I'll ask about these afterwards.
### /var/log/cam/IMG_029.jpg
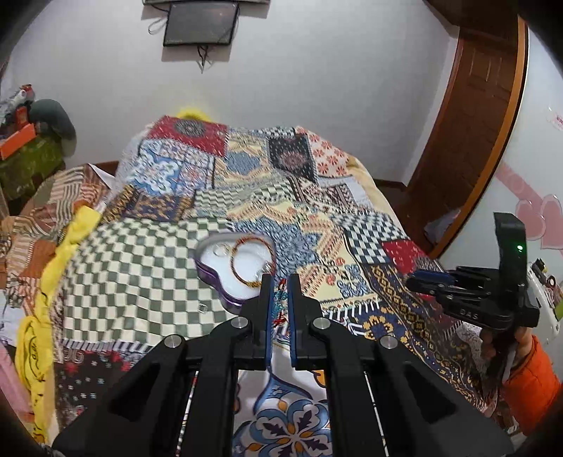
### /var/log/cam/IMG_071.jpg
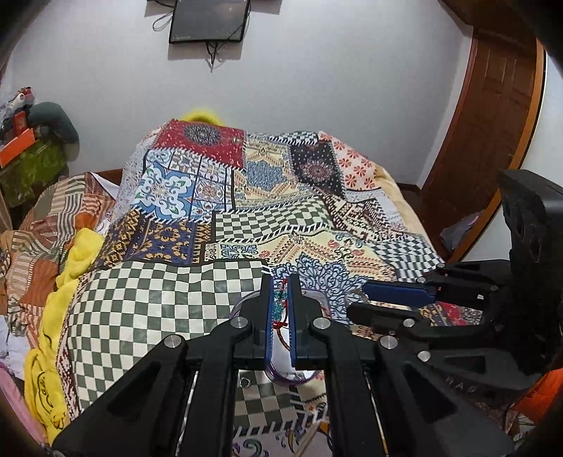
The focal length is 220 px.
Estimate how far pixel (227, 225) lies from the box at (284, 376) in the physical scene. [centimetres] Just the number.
25.9
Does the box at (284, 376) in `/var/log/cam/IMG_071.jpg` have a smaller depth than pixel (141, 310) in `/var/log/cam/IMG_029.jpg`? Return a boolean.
true
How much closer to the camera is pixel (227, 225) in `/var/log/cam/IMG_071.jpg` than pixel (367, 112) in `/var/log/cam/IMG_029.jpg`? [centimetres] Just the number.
109.9
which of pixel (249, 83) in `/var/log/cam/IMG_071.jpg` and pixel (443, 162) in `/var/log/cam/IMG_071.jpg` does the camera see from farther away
pixel (443, 162) in `/var/log/cam/IMG_071.jpg`
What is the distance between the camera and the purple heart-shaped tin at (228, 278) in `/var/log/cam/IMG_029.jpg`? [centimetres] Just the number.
22.9
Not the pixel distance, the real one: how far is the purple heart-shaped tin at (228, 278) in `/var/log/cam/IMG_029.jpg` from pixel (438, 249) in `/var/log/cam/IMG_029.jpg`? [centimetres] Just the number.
135.7
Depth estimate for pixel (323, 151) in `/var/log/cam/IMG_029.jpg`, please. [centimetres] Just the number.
71.0
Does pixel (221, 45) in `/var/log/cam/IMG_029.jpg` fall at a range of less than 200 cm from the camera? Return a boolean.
true
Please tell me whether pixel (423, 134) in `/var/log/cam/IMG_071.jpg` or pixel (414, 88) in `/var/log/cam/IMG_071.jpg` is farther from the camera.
pixel (423, 134) in `/var/log/cam/IMG_071.jpg`
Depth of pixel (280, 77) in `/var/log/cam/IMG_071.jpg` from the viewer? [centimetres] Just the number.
106.6
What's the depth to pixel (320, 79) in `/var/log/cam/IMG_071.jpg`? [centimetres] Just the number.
111.8
